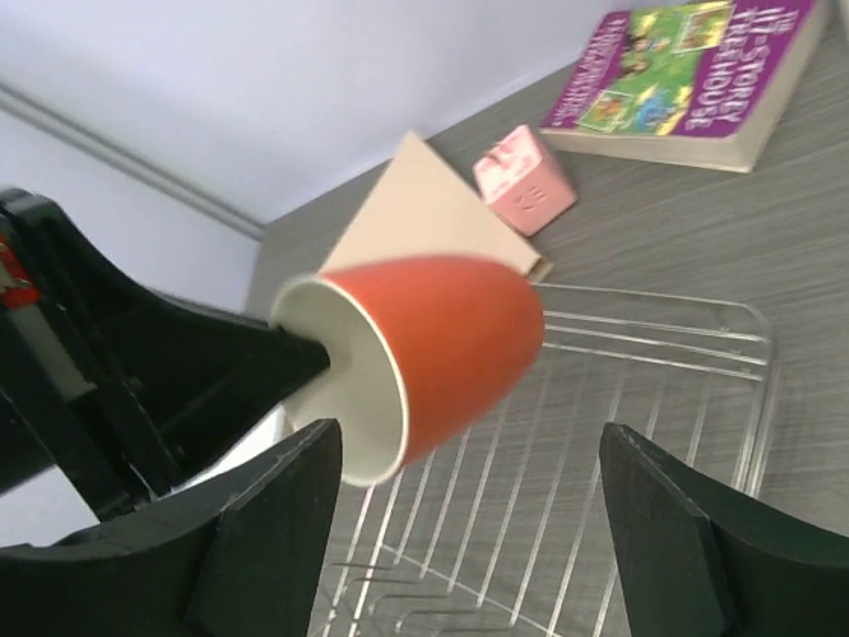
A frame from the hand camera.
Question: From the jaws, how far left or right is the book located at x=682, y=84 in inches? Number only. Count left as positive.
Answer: -6.3

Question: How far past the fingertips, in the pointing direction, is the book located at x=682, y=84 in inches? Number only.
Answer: 14.8

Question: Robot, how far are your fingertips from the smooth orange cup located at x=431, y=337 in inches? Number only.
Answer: 2.5

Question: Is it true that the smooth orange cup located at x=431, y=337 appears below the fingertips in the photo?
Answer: no

